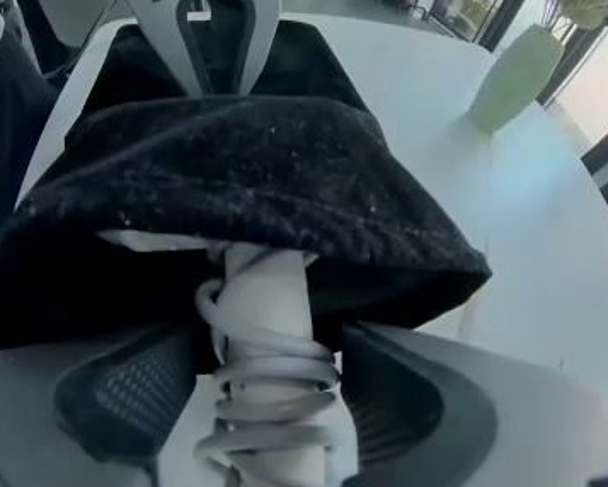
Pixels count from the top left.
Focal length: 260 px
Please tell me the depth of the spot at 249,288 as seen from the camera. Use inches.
3.4 inches.
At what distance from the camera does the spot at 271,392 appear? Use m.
0.078 metres.
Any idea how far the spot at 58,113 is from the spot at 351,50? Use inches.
13.0 inches.
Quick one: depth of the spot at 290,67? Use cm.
21.1 centimetres.
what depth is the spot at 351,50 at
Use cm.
26.3 centimetres.
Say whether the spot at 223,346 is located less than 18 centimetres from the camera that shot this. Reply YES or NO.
YES.
